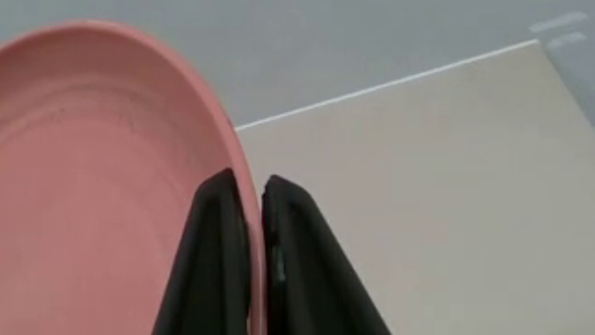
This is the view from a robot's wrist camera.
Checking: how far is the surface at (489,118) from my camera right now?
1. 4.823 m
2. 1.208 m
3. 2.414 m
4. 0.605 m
4

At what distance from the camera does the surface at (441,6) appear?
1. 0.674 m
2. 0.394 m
1

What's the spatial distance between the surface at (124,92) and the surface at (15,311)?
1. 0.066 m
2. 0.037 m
1

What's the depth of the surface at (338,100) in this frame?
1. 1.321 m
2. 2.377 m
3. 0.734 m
3

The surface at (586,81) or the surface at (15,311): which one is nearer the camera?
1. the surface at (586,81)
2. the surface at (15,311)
2

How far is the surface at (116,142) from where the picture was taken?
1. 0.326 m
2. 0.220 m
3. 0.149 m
3

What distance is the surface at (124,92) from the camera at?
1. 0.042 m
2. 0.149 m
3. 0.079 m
2

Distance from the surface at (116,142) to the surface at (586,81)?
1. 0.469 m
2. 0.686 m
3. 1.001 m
2

